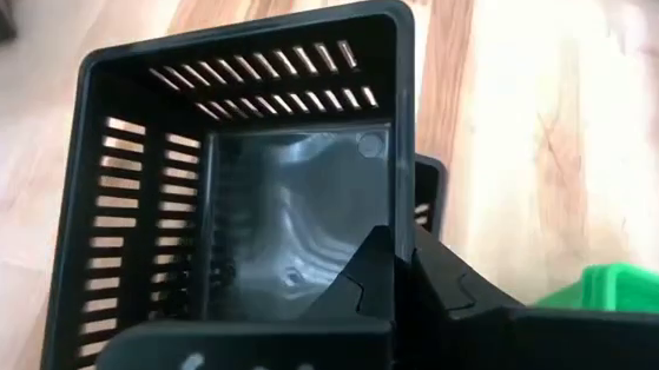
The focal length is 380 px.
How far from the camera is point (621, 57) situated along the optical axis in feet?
1.119

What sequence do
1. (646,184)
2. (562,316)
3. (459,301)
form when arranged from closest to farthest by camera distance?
(562,316) → (459,301) → (646,184)

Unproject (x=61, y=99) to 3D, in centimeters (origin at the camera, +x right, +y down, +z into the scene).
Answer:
(-16.8, -5.4, 24.4)

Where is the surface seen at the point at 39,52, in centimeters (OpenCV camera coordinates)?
(-18.8, -8.6, 25.3)

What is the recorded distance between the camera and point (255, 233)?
17.0 centimetres

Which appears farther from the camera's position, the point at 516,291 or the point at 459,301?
the point at 516,291

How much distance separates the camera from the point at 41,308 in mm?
205

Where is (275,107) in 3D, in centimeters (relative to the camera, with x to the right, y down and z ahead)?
(-2.2, -3.2, 16.0)

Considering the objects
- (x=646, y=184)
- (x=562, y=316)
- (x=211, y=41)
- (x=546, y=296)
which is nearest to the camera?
(x=562, y=316)

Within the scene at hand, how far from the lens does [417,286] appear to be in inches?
2.90

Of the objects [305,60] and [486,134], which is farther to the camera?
[486,134]

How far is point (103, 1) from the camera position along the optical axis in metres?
0.273

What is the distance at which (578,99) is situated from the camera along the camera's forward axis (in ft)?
1.032

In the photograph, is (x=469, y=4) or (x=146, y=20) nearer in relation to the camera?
(x=146, y=20)

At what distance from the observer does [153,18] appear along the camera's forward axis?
0.275 metres

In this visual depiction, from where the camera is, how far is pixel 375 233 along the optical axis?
96mm

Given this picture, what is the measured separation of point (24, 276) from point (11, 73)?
5.08 inches

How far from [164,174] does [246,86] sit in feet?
0.175

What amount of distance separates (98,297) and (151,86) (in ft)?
0.267

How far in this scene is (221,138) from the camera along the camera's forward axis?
0.184 meters

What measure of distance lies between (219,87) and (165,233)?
0.066 metres

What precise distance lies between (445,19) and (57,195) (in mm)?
313

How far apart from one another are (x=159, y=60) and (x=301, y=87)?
0.050 metres
